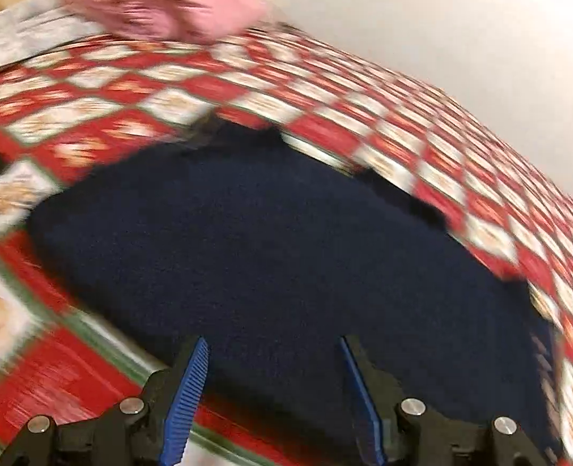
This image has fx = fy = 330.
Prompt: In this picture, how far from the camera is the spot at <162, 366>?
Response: 170 millimetres

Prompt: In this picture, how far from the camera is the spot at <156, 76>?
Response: 477 millimetres

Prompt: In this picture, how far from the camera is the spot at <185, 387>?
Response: 78 millimetres

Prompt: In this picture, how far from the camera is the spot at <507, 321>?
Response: 274 millimetres

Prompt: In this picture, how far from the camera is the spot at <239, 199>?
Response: 274 millimetres

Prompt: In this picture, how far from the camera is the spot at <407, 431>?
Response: 65 millimetres

